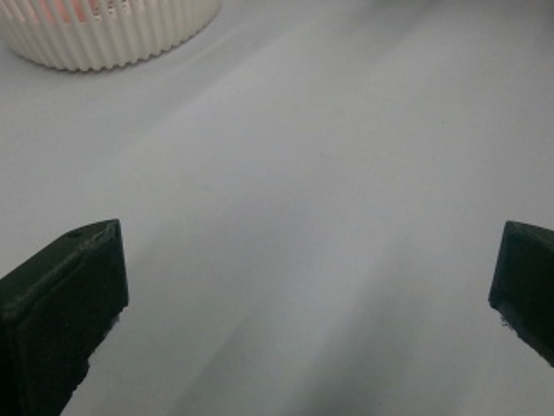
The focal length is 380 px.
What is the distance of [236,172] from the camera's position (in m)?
0.18

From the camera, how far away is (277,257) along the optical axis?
154 millimetres

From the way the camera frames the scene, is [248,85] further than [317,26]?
No

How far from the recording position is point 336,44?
9.83 inches

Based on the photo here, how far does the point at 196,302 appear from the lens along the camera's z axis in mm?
142

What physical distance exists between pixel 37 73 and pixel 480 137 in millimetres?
255

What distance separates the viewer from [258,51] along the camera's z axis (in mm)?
242

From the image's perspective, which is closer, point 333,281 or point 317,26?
point 333,281

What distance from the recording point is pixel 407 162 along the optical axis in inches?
7.42

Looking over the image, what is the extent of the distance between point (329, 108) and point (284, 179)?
2.31 inches

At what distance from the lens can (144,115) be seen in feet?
0.66

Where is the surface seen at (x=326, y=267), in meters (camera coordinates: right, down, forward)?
(0.020, 0.024, 0.152)

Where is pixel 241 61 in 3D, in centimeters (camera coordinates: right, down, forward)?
(-2.2, -9.1, 23.4)

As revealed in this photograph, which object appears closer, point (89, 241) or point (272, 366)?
point (89, 241)

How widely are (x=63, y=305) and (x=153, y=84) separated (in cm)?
17.9

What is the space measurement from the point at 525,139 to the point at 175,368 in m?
0.20

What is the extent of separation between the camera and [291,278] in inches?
5.87
